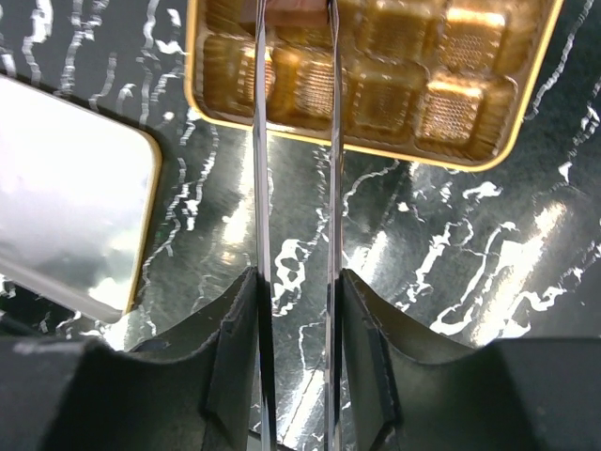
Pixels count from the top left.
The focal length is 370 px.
Question: Find the distance between the spot at pixel (238, 144) and the camera. (in cm) A rough figure will do.
Answer: 27 cm

Question: The spot at pixel (315, 221) and the spot at pixel (73, 264): distance (cm)? A rough figure will do.
Answer: 24 cm

Question: is the spot at pixel (349, 69) more distant from the lens than the spot at pixel (315, 221)
Reply YES or NO.
Answer: NO

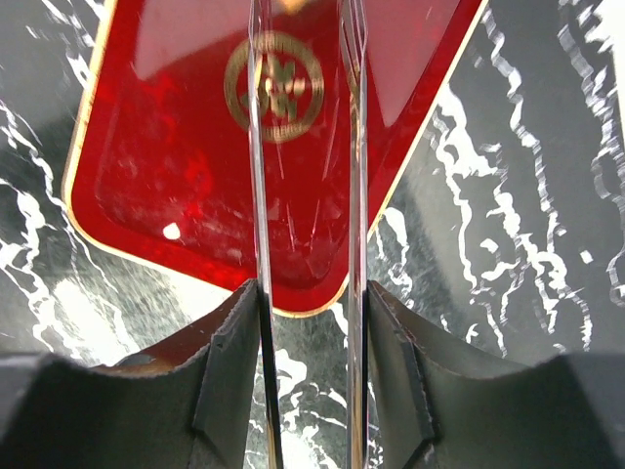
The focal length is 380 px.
Question: Find the distance between the spot at pixel (58, 234) and the camera. (in cm) A rough figure will do.
Answer: 24 cm

Question: The spot at pixel (463, 275) and the spot at pixel (58, 234): distance (cm)? A rough figure will do.
Answer: 26 cm

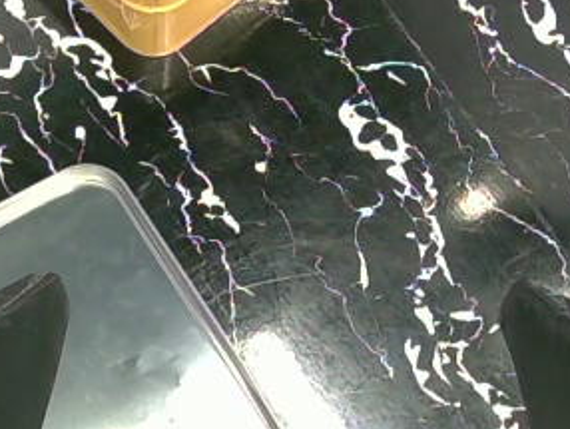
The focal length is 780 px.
Question: Find the distance between the spot at pixel (359, 64) and the camera. (in cm) A rough figure will do.
Answer: 41 cm

Question: The spot at pixel (92, 112) and the spot at pixel (355, 136): distance (cm)? A rough figure will do.
Answer: 13 cm

